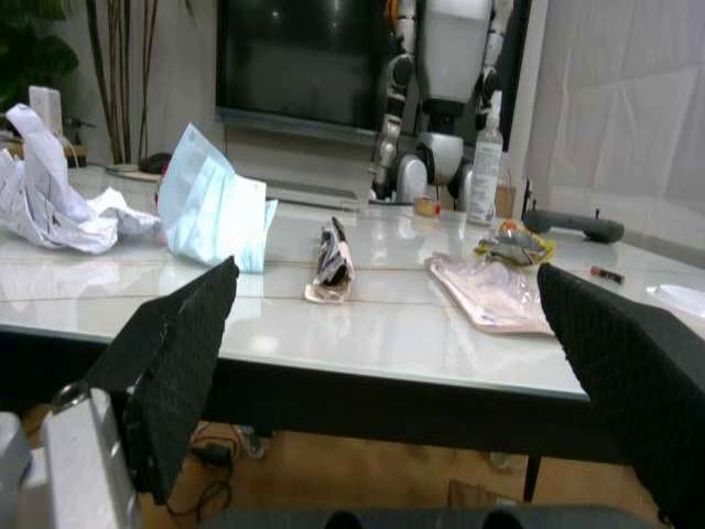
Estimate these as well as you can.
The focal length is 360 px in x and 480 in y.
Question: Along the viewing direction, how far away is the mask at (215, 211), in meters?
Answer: 0.352

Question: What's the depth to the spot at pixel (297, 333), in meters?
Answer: 0.252

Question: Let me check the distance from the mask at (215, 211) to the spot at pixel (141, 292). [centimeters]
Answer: 10.2

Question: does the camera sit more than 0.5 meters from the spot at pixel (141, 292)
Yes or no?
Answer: No.

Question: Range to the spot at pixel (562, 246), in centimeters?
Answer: 72.0

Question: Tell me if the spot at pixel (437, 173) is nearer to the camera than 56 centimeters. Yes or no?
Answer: No.

